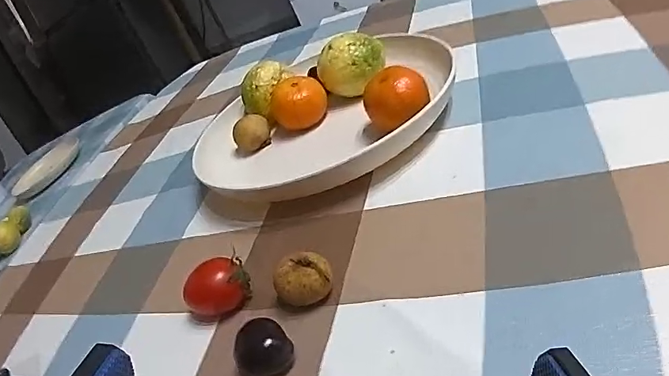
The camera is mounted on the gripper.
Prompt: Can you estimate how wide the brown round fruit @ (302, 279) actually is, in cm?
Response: Something like 2.8 cm.

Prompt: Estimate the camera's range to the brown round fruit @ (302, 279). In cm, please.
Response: 21.7 cm from the camera.

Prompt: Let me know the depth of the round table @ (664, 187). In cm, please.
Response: Approximately 19.0 cm.

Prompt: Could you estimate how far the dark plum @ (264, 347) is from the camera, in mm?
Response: It's about 196 mm away.

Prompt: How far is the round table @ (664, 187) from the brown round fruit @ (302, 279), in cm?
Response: Roughly 17.7 cm in a straight line.

